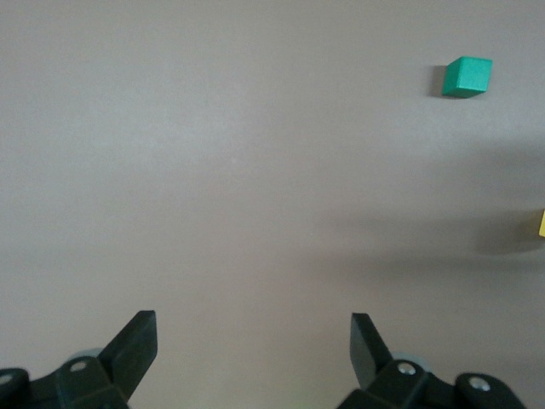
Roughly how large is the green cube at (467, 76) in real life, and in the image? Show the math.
Physical size: about 6.1 cm
Edges: (464, 97), (470, 57)
Size in the image = sqrt((470 - 464)^2 + (97 - 57)^2) = 40 px
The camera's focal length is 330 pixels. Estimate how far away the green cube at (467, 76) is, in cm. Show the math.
Distance = focal length * physical size / size in the image = 330 * 6.1 / 40 = 50.3 cm
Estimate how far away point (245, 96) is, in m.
0.574
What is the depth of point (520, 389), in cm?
62.8
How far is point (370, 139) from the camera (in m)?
0.578
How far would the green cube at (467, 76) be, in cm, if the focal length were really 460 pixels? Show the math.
Distance = focal length * physical size / size in the image = 460 * 6.1 / 40 = 70.2 cm
